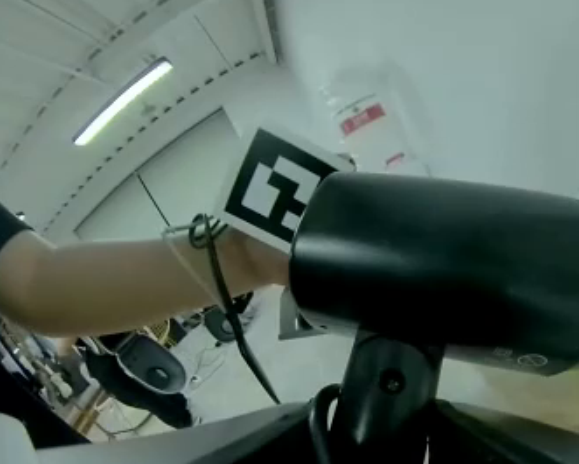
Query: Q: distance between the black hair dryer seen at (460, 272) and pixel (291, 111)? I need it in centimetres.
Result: 415.9 centimetres
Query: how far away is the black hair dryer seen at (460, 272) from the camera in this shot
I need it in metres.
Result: 0.073 metres
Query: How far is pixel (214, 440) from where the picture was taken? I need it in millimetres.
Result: 70 millimetres
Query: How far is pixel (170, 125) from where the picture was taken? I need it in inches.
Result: 163.0 inches
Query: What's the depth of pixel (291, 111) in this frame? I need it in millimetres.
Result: 3840 millimetres
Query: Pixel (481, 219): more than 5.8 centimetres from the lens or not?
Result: yes
